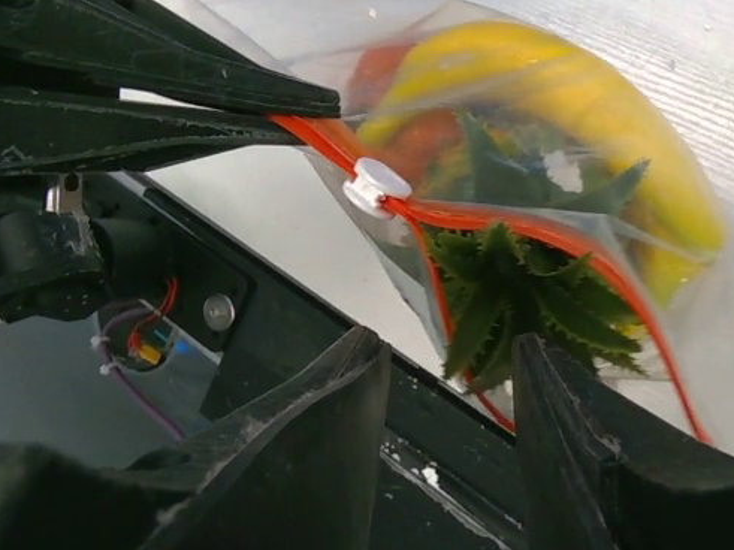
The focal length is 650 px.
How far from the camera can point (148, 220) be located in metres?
0.549

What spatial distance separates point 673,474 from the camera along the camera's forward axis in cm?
6.3

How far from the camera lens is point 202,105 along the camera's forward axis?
0.580ft

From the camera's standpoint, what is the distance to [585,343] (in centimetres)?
16.8

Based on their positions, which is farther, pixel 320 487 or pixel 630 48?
pixel 630 48

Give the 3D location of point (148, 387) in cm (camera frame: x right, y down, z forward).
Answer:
(-18.3, 9.6, 58.2)

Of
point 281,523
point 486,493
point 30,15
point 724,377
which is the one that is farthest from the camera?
point 486,493

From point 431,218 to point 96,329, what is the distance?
1.695 ft

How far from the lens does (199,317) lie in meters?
0.540

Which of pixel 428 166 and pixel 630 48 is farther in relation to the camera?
pixel 630 48

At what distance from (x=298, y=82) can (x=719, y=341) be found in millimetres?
298

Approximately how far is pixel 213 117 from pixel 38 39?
0.041 metres

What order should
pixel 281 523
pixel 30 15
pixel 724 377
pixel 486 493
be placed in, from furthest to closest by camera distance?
1. pixel 486 493
2. pixel 724 377
3. pixel 30 15
4. pixel 281 523

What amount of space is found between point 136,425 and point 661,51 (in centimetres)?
50.9

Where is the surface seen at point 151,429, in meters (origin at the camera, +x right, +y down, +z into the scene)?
(-0.180, 0.131, 0.582)

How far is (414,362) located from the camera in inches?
17.89

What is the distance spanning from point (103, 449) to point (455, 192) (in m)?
0.538

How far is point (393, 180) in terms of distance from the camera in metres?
0.169

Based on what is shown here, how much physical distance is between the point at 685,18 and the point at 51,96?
0.338m

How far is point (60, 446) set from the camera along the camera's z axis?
64.4 centimetres

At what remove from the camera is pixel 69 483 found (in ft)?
0.135

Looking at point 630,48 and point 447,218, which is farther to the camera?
point 630,48

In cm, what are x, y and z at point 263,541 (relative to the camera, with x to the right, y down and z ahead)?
(-1.0, 2.7, 6.8)
